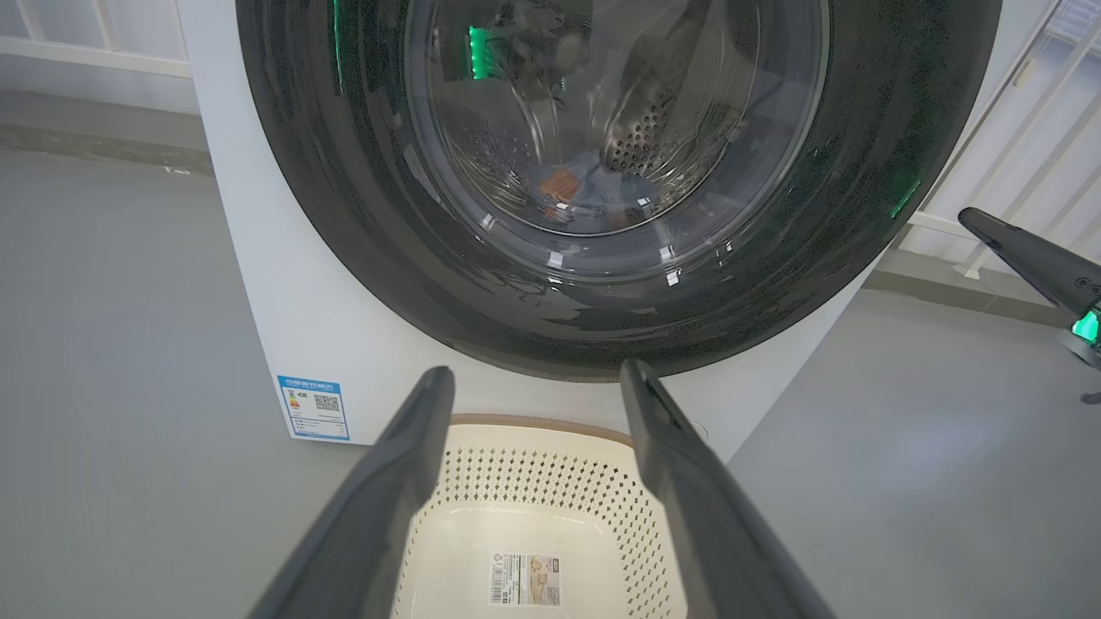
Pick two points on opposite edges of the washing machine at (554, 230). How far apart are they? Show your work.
True span ≈ 54.1 cm
Opposite edges: (230, 230), (898, 230)
Span in pixels = 898 − 230 = 668 px
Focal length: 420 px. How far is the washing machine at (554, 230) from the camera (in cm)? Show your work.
Depth = focal length × true span / span in pixels = 420 × 54.1 / 668 = 34.0 cm
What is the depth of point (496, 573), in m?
0.453
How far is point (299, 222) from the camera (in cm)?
34.6
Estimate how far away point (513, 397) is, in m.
0.476
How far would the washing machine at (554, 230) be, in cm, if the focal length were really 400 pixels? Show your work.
Depth = focal length × true span / span in pixels = 400 × 54.1 / 668 = 32.4 cm
